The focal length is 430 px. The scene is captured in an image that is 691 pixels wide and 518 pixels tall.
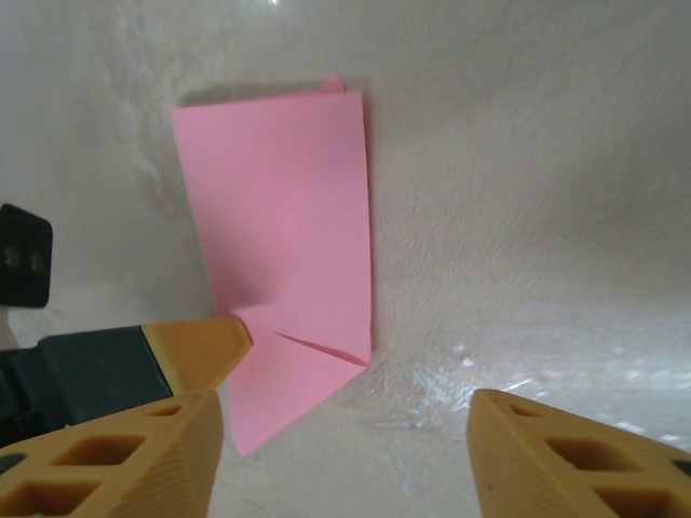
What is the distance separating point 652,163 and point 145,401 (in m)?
0.17

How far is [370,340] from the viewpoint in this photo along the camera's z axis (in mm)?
169

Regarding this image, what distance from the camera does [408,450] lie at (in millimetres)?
175

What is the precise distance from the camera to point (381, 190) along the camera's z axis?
0.481 feet

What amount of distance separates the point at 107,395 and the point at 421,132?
0.14 metres

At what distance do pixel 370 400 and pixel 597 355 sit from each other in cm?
9.0

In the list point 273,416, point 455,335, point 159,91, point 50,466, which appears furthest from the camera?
point 273,416

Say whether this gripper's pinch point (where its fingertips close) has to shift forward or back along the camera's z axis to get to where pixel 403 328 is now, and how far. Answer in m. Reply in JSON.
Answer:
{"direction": "forward", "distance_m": 0.065}

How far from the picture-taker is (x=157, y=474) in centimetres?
6.5

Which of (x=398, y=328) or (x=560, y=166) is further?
(x=398, y=328)

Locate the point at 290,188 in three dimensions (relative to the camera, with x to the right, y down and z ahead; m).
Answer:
(-0.021, -0.027, 0.170)

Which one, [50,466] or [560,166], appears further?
[560,166]

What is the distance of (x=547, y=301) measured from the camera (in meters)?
0.12

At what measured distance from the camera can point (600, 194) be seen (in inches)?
4.32

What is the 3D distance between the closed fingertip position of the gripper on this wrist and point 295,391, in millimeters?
120

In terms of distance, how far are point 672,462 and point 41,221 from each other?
0.24 meters

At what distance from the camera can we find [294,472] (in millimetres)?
228

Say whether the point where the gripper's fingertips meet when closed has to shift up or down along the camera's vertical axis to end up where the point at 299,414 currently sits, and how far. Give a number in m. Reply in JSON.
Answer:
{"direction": "down", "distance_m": 0.045}

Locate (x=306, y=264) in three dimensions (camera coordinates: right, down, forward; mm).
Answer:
(-15, 4, 177)

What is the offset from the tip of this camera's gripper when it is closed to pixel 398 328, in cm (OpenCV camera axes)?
(2.0, -0.7, 6.6)

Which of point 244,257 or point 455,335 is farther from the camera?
point 244,257

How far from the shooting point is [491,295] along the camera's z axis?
0.442ft

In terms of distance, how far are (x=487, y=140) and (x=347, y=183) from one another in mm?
52

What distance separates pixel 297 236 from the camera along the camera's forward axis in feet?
0.58

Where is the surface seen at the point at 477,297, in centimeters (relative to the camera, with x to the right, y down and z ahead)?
(4.4, 1.3, 13.8)

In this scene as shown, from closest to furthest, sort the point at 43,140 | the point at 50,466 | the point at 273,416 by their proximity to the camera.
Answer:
the point at 50,466, the point at 273,416, the point at 43,140

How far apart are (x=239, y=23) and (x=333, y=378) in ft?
0.49
